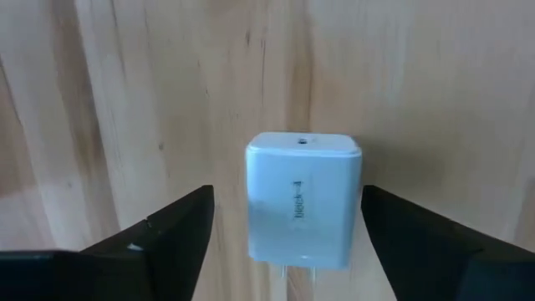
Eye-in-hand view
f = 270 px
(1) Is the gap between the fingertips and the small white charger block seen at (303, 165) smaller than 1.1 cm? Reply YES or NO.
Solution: NO.
